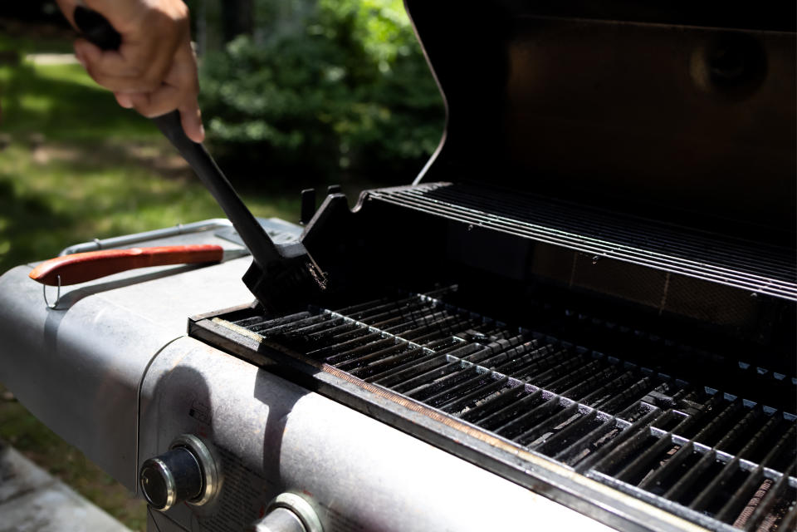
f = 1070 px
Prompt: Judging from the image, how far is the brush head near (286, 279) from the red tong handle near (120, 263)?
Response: Somewhere around 0.273 meters.

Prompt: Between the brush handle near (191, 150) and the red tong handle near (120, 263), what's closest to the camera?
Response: The brush handle, it seems.

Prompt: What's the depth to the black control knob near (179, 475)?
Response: Its depth is about 0.954 meters.

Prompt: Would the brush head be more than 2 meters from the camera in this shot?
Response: No.

